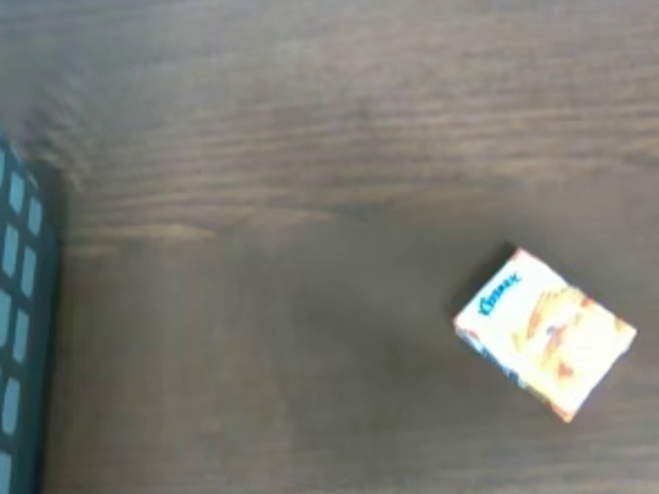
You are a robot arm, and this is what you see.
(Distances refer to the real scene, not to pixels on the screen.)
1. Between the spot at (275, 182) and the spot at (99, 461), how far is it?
Roughly 193 mm.
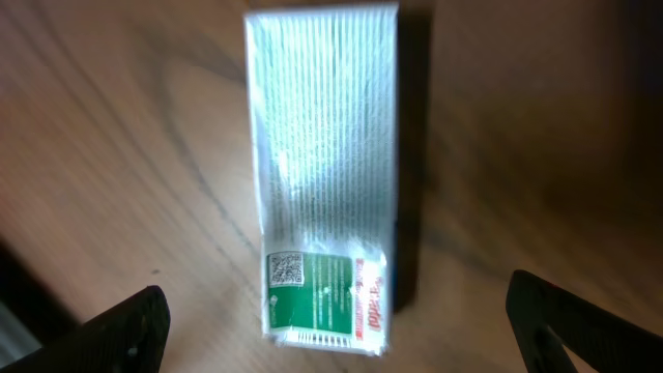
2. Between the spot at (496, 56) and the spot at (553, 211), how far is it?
Roughly 62 mm.
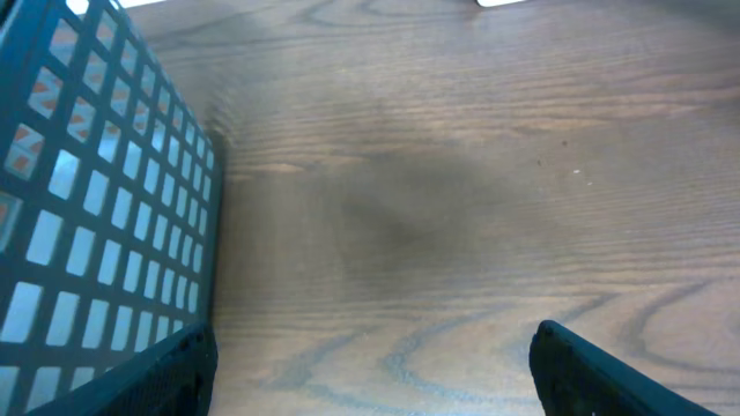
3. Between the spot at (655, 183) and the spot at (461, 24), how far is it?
Roughly 300 mm.
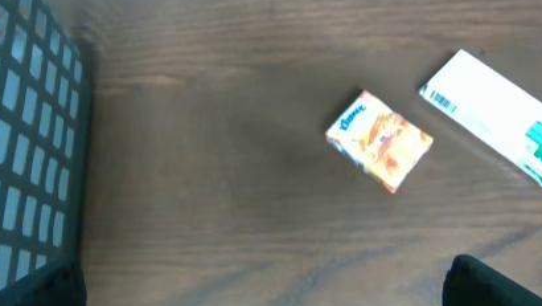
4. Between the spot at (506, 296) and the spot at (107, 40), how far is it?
Roughly 471 mm.
